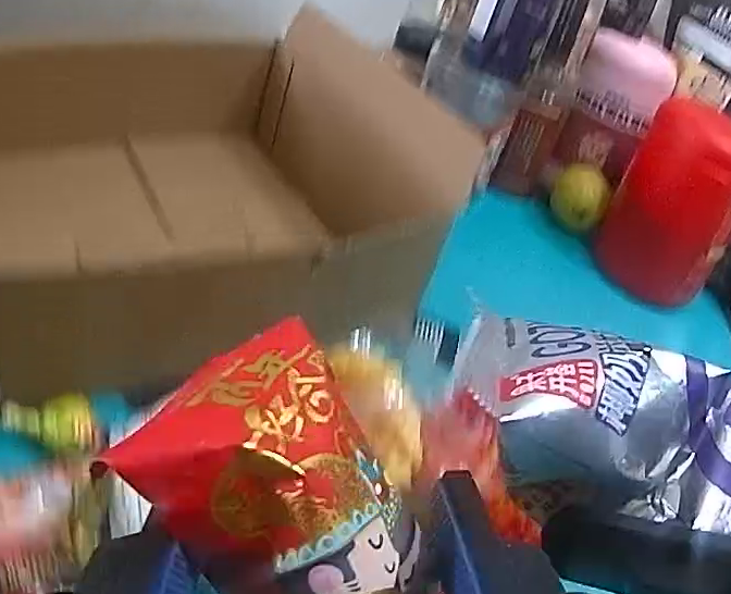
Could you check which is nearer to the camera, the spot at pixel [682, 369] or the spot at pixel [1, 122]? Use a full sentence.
In this photo, of the spot at pixel [682, 369] and the spot at pixel [1, 122], the one closer to the camera is the spot at pixel [682, 369].
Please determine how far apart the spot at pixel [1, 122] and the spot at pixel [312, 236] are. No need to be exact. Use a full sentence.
distance from the spot at pixel [1, 122] to the spot at pixel [312, 236] is roughly 23 cm
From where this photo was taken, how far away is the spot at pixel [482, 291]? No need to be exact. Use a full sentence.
The z-distance from the camera to the spot at pixel [482, 291] is 45 cm.
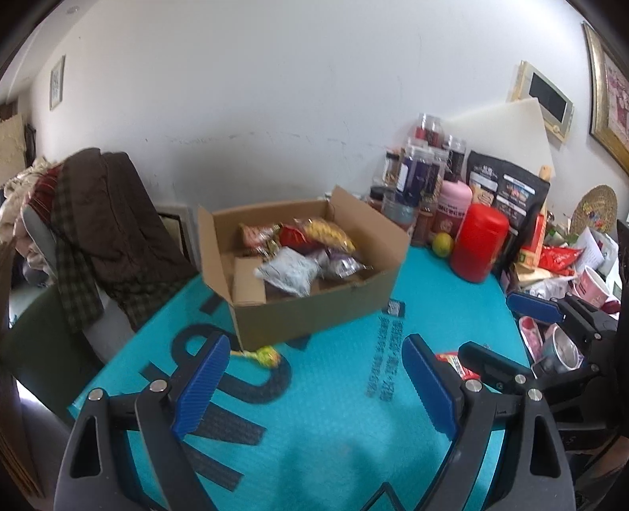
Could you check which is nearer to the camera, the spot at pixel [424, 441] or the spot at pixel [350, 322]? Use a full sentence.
In this photo, of the spot at pixel [424, 441] and the spot at pixel [350, 322], the one closer to the camera is the spot at pixel [424, 441].
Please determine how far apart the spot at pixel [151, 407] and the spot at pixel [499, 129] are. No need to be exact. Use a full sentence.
distance from the spot at pixel [151, 407] to the spot at pixel [499, 129] is roughly 76 cm
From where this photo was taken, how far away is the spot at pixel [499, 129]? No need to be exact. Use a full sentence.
The z-distance from the camera to the spot at pixel [499, 129] is 44 cm.
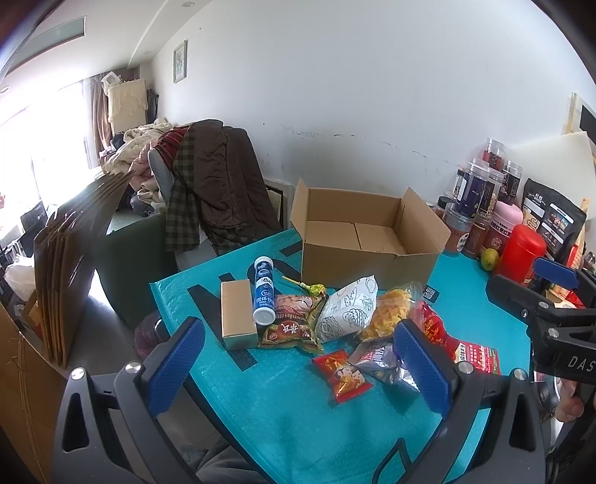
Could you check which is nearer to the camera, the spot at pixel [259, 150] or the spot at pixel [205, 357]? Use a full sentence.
In this photo, of the spot at pixel [259, 150] and the spot at pixel [205, 357], the one closer to the camera is the spot at pixel [205, 357].
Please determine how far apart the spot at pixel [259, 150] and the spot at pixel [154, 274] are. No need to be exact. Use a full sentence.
distance from the spot at pixel [259, 150] to the spot at pixel [154, 274] is roughly 82 cm
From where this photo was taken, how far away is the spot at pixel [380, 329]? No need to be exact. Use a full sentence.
The z-distance from the camera to the spot at pixel [380, 329] is 26 cm.
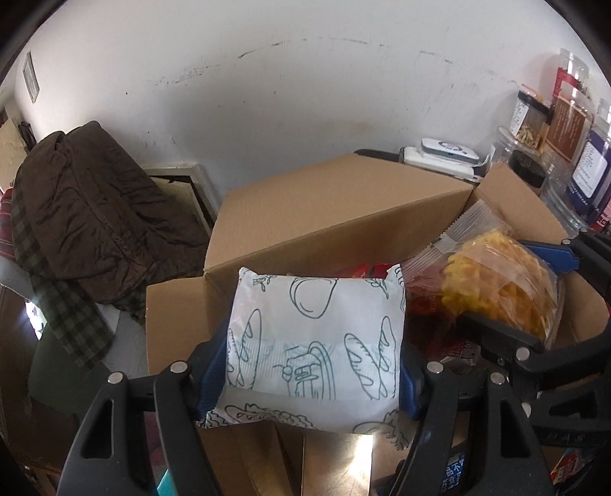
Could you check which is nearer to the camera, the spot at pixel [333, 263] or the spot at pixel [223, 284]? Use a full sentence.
In this photo, of the spot at pixel [333, 263] and the spot at pixel [223, 284], the one closer to the camera is the spot at pixel [223, 284].
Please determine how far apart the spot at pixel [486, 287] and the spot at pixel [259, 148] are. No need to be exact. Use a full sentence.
distance from the spot at pixel [486, 287] to the spot at pixel [259, 148] is roughly 50 cm
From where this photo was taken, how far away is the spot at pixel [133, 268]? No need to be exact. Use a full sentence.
The z-distance from the camera to the spot at pixel [133, 268] is 46 cm.
